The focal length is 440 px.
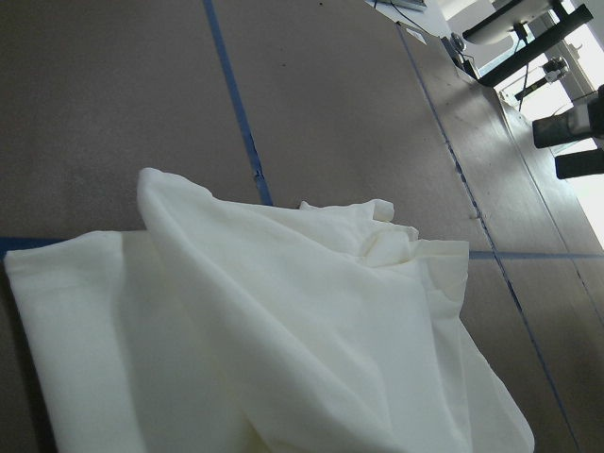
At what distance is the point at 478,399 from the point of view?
1.174ft

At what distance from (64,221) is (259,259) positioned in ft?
0.323

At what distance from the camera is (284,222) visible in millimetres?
285

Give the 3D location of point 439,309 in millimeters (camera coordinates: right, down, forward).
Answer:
(111, 65, 355)

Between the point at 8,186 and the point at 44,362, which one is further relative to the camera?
the point at 8,186

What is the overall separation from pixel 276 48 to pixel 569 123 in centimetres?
25.5

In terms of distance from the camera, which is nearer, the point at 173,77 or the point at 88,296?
the point at 88,296

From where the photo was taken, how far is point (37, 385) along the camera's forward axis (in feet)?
0.553

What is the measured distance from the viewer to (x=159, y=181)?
0.727 feet

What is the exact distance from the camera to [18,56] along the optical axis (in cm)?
22.3

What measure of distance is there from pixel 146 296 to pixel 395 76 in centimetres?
51.2

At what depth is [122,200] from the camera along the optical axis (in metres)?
0.229

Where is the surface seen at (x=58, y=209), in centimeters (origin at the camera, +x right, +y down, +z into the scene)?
(-11.3, -0.9, 20.4)

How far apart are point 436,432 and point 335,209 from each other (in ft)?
0.568

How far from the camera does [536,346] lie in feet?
1.805

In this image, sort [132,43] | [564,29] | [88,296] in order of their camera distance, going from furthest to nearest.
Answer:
[564,29] → [132,43] → [88,296]

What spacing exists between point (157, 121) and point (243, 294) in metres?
0.128

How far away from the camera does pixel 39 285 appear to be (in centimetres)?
17.7

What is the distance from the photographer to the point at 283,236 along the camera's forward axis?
266 millimetres

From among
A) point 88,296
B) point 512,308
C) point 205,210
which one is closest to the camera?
point 88,296

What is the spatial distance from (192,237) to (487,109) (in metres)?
0.863

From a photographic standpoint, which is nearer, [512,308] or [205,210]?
[205,210]

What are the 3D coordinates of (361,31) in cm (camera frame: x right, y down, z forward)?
(8.0, -26.6, 59.0)
